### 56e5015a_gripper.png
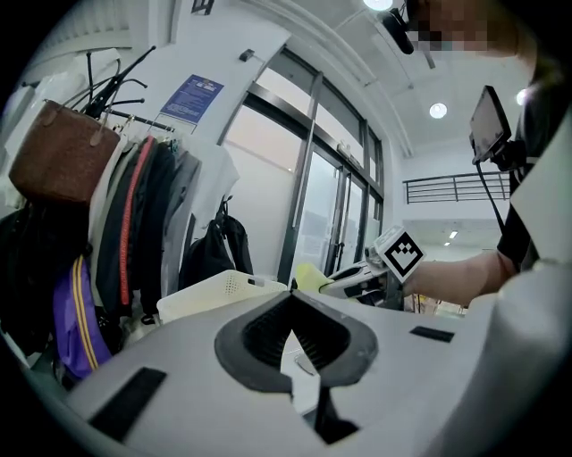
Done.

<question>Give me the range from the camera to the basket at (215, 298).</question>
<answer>Roughly 16 inches.</answer>
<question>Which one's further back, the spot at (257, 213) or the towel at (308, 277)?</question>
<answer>That would be the spot at (257, 213).</answer>
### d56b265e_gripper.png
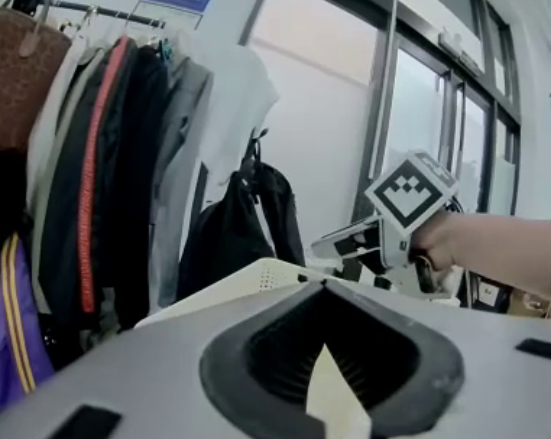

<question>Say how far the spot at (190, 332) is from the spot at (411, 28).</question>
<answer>My estimate is 82 inches.</answer>
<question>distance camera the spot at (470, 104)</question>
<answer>Depth: 56 inches.</answer>
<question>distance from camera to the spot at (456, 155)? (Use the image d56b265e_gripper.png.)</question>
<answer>Maybe 56 inches.</answer>
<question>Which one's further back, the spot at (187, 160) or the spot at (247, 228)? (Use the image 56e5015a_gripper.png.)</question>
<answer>The spot at (247, 228) is further.</answer>
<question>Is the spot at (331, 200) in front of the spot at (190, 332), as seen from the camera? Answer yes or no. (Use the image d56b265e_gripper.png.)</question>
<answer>no</answer>
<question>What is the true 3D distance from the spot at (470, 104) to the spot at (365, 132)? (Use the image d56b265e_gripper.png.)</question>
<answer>That's roughly 57 inches.</answer>
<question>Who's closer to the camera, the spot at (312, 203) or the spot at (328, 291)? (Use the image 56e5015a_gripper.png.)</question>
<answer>The spot at (328, 291) is closer to the camera.</answer>
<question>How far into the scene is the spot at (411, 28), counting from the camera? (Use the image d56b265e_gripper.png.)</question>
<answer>I'd estimate 42 inches.</answer>
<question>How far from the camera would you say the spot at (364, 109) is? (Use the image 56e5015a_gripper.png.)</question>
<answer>It's 96 inches away.</answer>
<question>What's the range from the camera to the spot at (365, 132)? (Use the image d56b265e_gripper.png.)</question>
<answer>It's roughly 49 inches from the lens.</answer>
